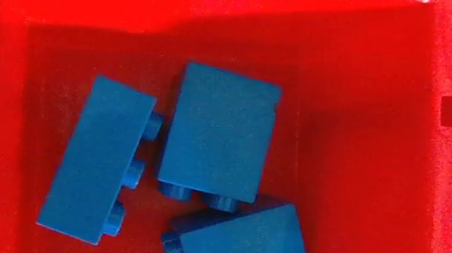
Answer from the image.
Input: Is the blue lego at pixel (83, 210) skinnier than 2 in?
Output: Yes.
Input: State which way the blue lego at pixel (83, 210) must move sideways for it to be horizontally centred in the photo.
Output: Right.
